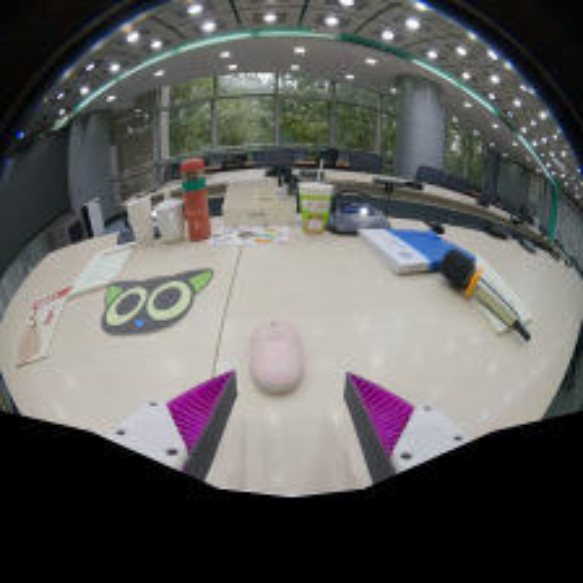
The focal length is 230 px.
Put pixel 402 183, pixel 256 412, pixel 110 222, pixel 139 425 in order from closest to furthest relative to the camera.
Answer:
pixel 139 425 → pixel 256 412 → pixel 402 183 → pixel 110 222

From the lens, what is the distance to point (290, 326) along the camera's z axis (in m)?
0.284

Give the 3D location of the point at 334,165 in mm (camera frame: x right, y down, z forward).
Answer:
(566, -1670, 2671)

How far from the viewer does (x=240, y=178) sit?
1.651m

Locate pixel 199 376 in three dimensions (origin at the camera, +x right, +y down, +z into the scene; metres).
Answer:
(-0.110, 0.101, 0.241)

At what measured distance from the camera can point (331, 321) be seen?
0.324 metres

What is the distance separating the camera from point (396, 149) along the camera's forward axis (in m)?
3.402

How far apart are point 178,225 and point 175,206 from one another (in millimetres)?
52

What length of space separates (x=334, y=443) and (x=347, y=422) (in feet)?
0.091

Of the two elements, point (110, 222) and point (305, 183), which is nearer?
point (305, 183)

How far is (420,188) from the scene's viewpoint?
1.607 m

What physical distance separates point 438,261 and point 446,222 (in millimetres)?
2395

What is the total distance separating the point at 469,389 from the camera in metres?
0.207

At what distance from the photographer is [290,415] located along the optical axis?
0.681ft

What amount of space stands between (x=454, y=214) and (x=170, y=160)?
5462 millimetres

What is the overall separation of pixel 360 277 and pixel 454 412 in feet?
0.987

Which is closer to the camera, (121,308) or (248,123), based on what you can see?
(121,308)

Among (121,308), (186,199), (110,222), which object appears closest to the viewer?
(121,308)

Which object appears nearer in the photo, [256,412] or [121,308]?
[256,412]

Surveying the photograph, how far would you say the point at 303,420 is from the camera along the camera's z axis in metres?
0.203

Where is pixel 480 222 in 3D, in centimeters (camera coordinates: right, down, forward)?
(257.7, -93.4, 217.4)

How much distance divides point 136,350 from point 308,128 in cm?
549.9

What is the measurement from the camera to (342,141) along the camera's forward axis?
4.495m
